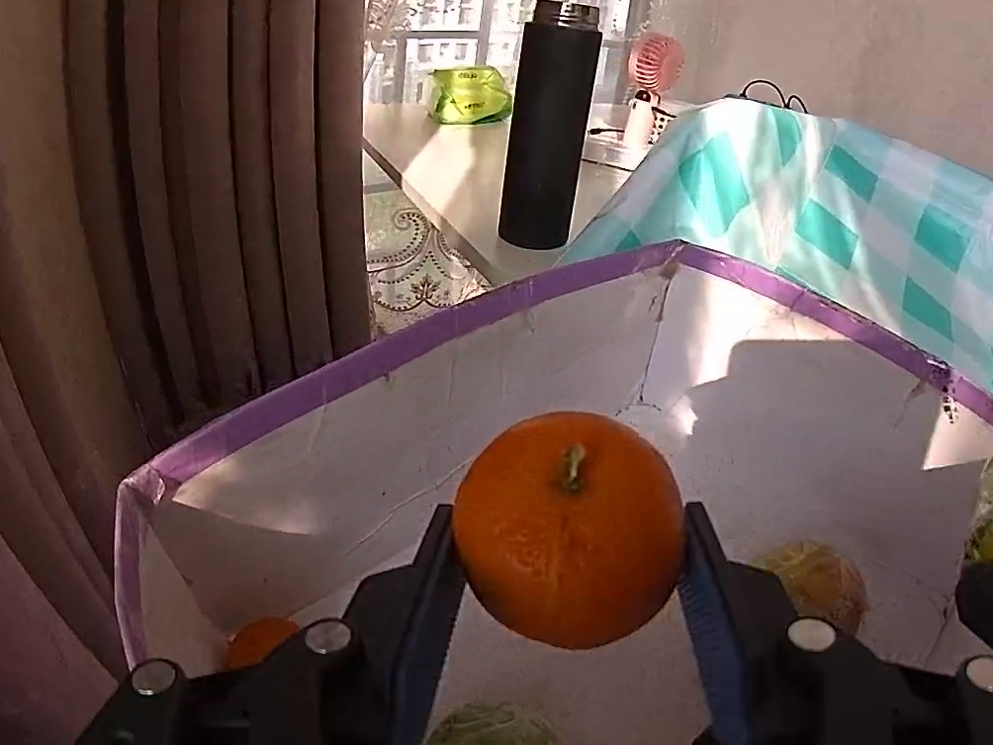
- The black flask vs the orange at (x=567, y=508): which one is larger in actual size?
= black flask
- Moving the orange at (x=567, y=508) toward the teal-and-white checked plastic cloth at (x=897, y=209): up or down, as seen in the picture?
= up
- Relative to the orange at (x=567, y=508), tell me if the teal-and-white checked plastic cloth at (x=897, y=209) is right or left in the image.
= right
